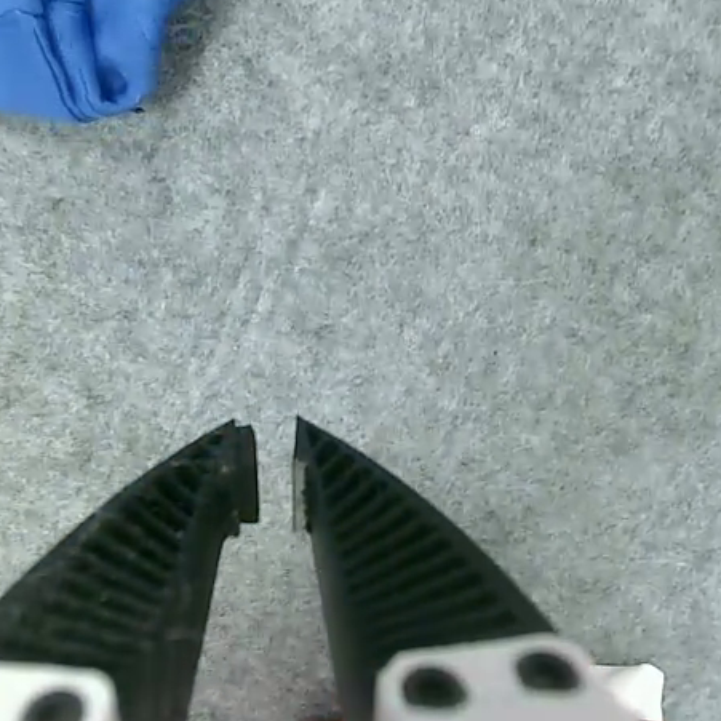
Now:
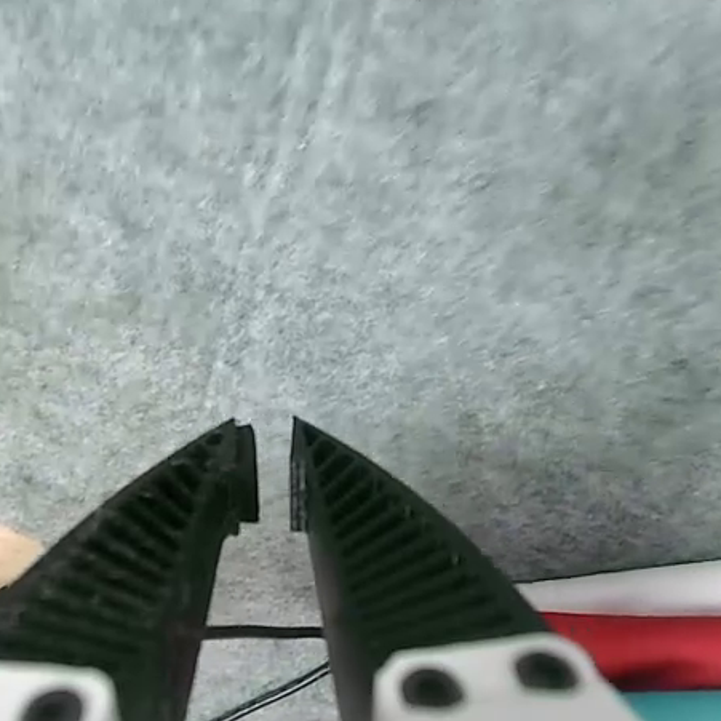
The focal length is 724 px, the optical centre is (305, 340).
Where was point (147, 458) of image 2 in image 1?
hidden
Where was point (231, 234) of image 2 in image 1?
[175, 403]
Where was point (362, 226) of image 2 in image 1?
[276, 402]
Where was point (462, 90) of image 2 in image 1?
[351, 314]
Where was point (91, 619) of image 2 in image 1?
on the gripper
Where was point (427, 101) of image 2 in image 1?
[327, 319]
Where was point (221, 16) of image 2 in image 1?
[189, 253]
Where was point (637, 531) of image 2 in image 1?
hidden
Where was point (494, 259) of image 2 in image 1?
[369, 430]
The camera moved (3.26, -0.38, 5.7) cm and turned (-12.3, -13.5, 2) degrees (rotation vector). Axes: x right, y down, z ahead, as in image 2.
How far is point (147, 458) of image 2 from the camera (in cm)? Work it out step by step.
Match in image 1: hidden, so can't triangulate
Estimated depth ≈ 22.3 cm
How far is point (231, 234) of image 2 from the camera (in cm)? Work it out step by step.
Match in image 1: (175, 403)
Lens distortion: small
Without the rotation = (175, 403) rotated by (12.3, 13.5, -2) degrees = (347, 248)
Parallax in x = 347 - 231 = 116 px
Pixels from centre = 347 - 305 = 42 px
Depth = (focal length × move right - pixels from centre × move ahead) / parallax = (724 × 3.26 - 42 × 5.7) / 116 = (2360.24 - 239.4) / 116 = 2120.84 / 116 = 18.3 cm
